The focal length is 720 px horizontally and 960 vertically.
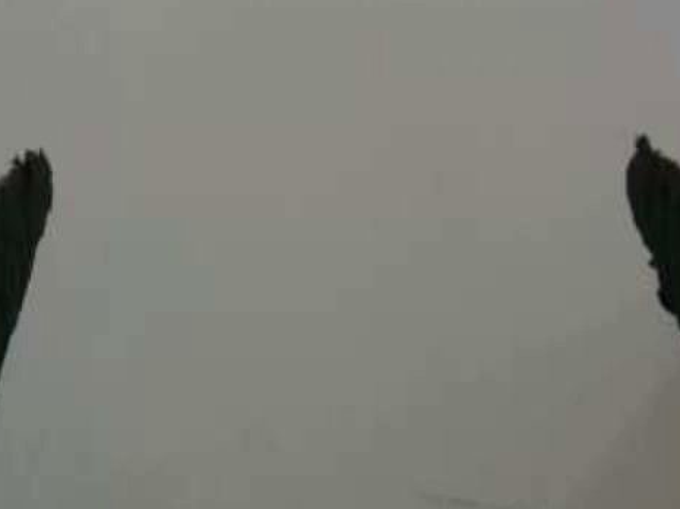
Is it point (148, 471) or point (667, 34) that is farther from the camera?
point (148, 471)

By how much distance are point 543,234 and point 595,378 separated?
13.1 centimetres

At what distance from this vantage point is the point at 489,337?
821 millimetres

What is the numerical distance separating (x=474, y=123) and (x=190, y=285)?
373 mm

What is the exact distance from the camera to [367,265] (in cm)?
83.6

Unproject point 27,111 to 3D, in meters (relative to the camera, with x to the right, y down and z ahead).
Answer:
(-0.408, -0.140, 0.891)

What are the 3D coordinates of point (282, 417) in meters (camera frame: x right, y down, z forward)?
(-0.072, 0.148, 0.886)

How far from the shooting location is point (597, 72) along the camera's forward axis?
0.753m

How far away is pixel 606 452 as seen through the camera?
81.7cm

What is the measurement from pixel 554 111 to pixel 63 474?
2.358 feet

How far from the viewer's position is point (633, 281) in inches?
30.72

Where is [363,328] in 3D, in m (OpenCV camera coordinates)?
(0.026, 0.063, 0.848)

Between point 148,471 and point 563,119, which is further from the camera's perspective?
point 148,471

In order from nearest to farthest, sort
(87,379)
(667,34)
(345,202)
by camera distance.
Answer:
(667,34) < (345,202) < (87,379)

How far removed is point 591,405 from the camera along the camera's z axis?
0.812 metres

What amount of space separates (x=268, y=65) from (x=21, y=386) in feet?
1.568

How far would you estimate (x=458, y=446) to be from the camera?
849 mm

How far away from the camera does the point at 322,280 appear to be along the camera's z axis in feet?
2.786

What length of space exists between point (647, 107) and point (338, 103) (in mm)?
323

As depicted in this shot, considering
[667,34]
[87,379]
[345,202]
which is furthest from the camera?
[87,379]

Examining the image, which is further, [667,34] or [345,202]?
[345,202]

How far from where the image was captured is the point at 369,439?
0.869 meters

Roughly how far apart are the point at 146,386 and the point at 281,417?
18.1 centimetres
